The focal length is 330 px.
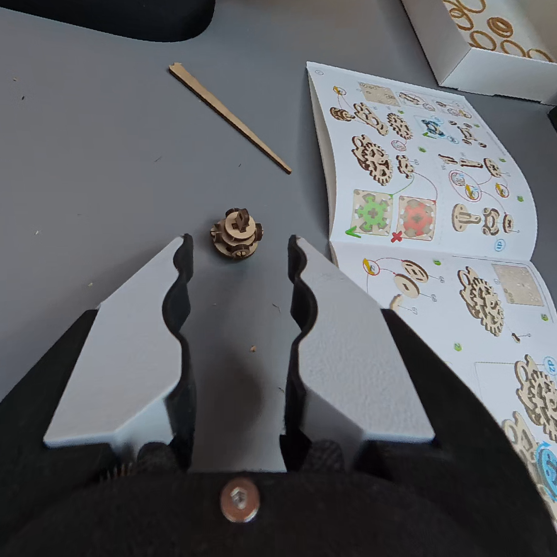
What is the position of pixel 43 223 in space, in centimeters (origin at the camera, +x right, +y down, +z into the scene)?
(-11.1, -2.6, 14.4)

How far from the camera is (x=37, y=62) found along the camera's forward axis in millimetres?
175

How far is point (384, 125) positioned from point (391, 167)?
0.040m

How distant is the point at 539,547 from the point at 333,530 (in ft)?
0.100

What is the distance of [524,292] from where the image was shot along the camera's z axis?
21.9 cm

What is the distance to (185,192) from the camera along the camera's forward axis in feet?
0.574

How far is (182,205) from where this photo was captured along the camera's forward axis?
17.2 cm

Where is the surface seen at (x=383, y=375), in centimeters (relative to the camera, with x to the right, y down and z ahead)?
(2.2, 2.1, 7.8)

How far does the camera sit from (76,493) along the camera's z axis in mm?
52

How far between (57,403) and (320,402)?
0.054 m

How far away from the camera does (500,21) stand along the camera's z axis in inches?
14.36

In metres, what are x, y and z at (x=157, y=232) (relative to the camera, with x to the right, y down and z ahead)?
(-0.062, -0.024, 0.162)

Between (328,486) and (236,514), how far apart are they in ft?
0.050

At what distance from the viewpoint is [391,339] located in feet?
0.287

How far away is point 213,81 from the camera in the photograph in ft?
0.695

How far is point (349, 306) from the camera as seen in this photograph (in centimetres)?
9.7
